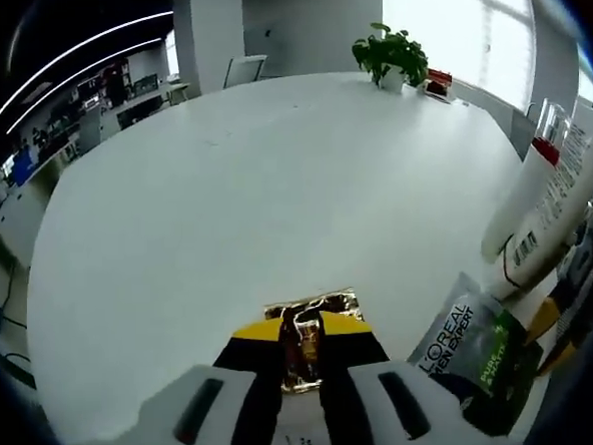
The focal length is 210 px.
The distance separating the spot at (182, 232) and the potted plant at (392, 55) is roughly 953 mm.
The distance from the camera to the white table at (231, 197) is 218 mm.
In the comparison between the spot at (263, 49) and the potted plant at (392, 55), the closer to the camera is the potted plant at (392, 55).
